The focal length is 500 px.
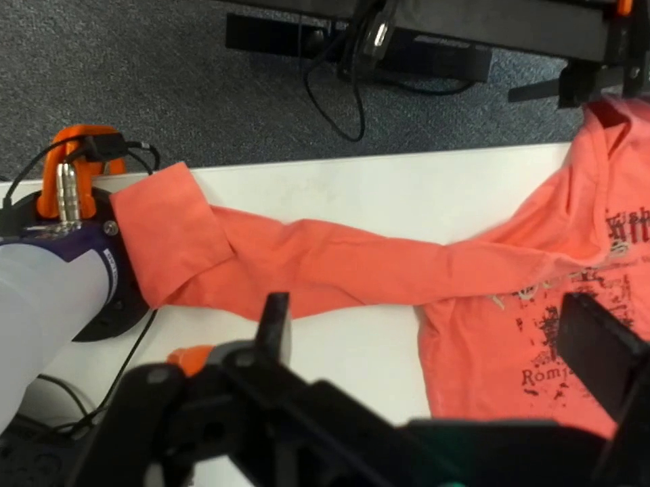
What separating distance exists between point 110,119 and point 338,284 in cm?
94.7

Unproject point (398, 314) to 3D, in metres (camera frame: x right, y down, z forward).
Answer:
(0.081, 0.079, 0.551)

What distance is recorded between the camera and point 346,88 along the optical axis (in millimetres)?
1259

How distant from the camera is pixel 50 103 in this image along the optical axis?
118.9 centimetres

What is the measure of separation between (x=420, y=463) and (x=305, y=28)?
1188 mm

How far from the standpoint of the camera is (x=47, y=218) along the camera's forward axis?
1.570 ft

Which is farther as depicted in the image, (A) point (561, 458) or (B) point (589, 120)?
(B) point (589, 120)

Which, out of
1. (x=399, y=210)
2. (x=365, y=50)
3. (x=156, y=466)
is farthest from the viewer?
(x=399, y=210)

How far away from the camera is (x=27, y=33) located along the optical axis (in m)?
1.152

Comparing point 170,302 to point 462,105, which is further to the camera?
point 462,105

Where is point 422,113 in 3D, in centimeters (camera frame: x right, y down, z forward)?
(25.3, -33.8, 129.3)

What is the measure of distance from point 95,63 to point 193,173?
2.878 feet

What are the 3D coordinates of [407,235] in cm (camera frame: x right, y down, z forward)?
(8.8, -0.9, 53.3)

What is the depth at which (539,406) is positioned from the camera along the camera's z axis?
1.918 feet

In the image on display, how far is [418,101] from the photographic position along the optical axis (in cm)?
128.6

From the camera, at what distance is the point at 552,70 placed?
131.5 cm

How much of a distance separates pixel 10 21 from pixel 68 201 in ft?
3.208

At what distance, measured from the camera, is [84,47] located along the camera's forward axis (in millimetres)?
1172

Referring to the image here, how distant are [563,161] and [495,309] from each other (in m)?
0.176

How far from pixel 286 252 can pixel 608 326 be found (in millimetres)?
390

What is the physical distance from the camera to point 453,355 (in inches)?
21.98

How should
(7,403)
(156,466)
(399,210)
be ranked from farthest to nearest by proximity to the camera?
1. (399,210)
2. (7,403)
3. (156,466)
